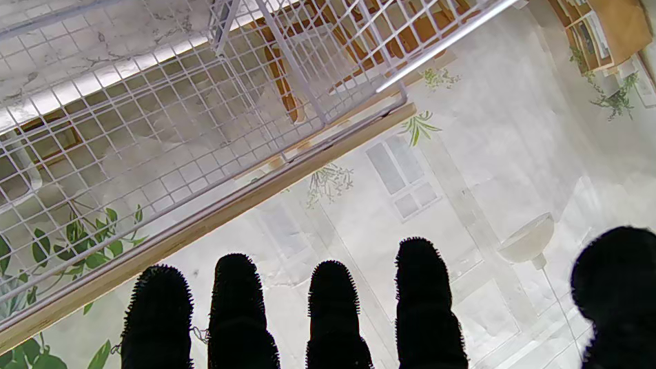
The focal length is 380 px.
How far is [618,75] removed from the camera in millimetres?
887

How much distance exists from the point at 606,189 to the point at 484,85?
0.371 m

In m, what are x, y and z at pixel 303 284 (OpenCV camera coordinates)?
(-0.042, 0.176, 0.651)

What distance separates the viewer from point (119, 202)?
632 millimetres

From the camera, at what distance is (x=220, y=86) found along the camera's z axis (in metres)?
0.679

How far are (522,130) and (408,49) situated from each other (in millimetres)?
287

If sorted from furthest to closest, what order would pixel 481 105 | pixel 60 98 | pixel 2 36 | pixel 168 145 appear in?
pixel 481 105, pixel 168 145, pixel 60 98, pixel 2 36

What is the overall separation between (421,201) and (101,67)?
527mm

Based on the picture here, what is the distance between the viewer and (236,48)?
0.699m

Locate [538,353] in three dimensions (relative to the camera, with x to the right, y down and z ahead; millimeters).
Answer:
(419, 336, 708)

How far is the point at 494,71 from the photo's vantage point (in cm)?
77.2

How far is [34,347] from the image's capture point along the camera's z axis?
0.591 metres

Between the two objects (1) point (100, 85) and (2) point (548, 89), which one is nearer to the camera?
(1) point (100, 85)

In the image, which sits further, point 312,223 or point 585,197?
point 585,197

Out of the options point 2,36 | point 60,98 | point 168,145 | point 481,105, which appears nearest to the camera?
point 2,36

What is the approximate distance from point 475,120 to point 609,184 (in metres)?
0.367

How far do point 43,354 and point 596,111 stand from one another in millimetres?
1173

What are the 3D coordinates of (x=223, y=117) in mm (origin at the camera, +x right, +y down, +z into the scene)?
(-181, -116, 674)

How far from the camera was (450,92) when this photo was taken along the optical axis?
0.743 metres

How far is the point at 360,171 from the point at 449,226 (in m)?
0.201

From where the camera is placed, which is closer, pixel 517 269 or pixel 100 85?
pixel 100 85

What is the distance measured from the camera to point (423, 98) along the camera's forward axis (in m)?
0.730

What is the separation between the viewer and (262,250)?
2.130ft
